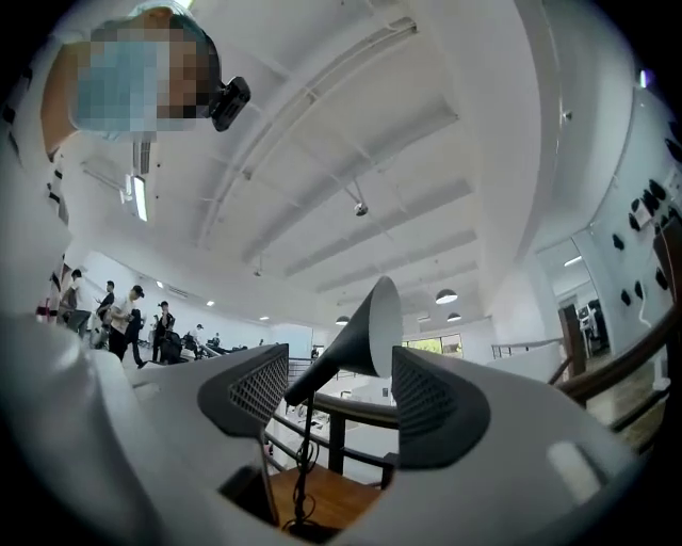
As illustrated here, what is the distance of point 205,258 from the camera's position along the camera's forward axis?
4125 mm

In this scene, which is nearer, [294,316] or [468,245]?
[468,245]

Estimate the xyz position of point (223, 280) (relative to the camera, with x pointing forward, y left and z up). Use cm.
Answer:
(454.9, 356.9, -43.4)

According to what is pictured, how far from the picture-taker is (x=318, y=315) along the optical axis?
22.789ft

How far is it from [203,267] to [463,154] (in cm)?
680.9

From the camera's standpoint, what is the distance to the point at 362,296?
680.8cm

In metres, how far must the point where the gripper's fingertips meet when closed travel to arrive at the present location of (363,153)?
2.763

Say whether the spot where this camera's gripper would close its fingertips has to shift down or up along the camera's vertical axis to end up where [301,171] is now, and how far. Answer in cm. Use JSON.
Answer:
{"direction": "up", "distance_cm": 171.7}

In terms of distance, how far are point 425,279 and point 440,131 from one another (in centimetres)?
475.3

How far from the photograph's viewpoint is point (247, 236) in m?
3.994

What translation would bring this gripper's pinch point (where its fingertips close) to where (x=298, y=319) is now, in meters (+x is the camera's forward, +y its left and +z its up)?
(6.233, 1.477, -2.072)

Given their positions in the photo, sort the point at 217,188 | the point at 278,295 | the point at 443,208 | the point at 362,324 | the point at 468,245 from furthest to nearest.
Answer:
the point at 278,295 > the point at 468,245 > the point at 443,208 > the point at 217,188 > the point at 362,324

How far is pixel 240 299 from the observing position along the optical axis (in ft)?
16.178

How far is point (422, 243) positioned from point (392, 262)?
1121 millimetres

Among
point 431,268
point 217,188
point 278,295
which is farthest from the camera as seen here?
point 278,295

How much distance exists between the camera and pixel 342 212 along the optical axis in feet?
11.123

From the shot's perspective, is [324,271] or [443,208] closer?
[443,208]

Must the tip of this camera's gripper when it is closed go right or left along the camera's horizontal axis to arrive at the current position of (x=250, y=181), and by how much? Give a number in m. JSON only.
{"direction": "left", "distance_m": 1.440}

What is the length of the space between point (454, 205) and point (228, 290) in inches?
260.72

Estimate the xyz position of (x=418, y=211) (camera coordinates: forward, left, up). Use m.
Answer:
(3.119, -1.768, 1.188)

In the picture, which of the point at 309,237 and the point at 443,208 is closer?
the point at 443,208

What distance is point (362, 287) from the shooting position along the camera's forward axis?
613.7 cm

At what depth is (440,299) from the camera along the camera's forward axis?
3.438 metres

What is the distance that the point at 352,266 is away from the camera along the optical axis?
5.166 m

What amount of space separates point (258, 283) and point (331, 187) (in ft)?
13.694

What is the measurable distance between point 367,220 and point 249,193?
2.566m

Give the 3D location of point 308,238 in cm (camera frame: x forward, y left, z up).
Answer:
(415.4, 70.0, 76.3)
